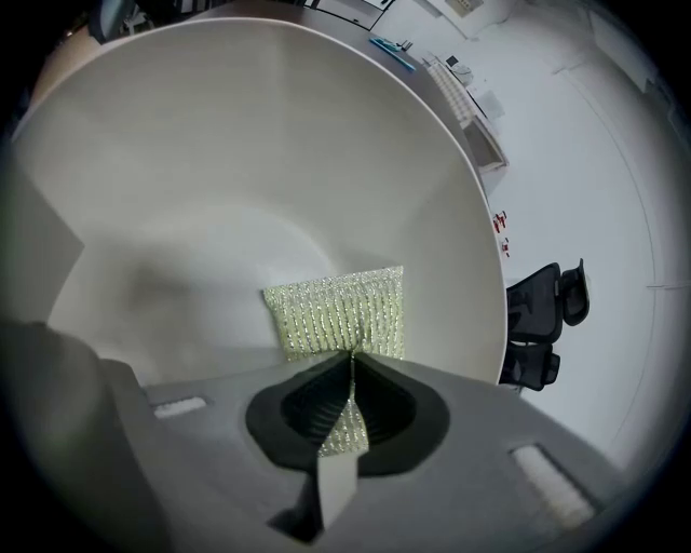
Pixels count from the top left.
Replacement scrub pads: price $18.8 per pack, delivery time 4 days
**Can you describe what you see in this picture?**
My gripper is holding a shiny yellow-green ridged cloth or pad over a large, pale round container, with a white floor and black office chairs off to the right.

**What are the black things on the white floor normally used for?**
sitting on

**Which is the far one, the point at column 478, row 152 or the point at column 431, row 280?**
Out of the point at column 478, row 152 and the point at column 431, row 280, the one further from the camera is the point at column 478, row 152.

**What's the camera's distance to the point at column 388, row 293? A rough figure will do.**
The camera is separated from the point at column 388, row 293 by 12 cm.

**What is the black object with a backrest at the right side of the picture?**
an office chair

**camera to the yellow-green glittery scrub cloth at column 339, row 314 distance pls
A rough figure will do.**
The scene depth at the yellow-green glittery scrub cloth at column 339, row 314 is 12 cm.

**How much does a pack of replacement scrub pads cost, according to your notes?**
$18.8

